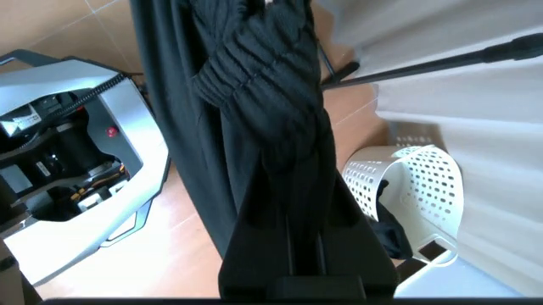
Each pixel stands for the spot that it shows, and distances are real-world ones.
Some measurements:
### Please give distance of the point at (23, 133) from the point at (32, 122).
approximately 4.4 cm

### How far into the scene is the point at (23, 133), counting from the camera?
approximately 79.5 cm

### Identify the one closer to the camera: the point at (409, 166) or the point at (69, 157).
the point at (69, 157)

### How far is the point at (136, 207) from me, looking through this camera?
approximately 86.7 cm

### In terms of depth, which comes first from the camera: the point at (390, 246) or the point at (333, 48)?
the point at (390, 246)

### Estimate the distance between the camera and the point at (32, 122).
approximately 79.2 cm

